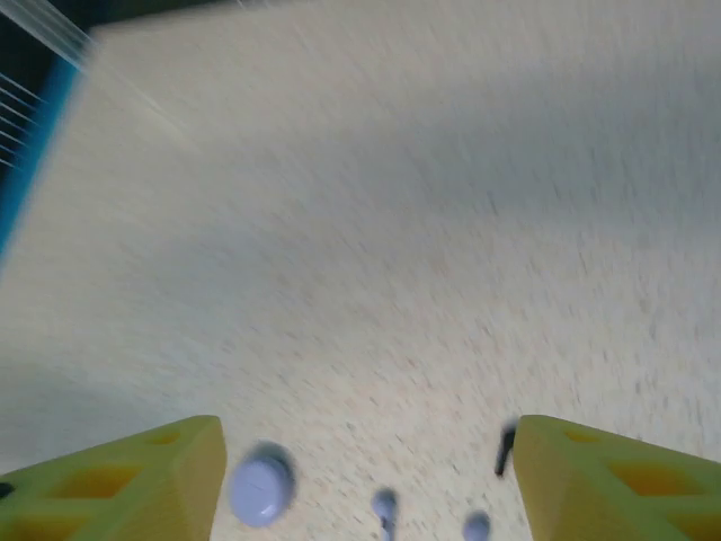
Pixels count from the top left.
I want the one farther from the camera, the lavender case @ 261,487 or the spot at pixel 158,257.
spot at pixel 158,257
Say which is nearer to the lens: the spot at pixel 224,330 or the spot at pixel 257,27.
spot at pixel 224,330
Say which is nearer to the lens: the spot at pixel 225,504 or the spot at pixel 624,307.
spot at pixel 624,307
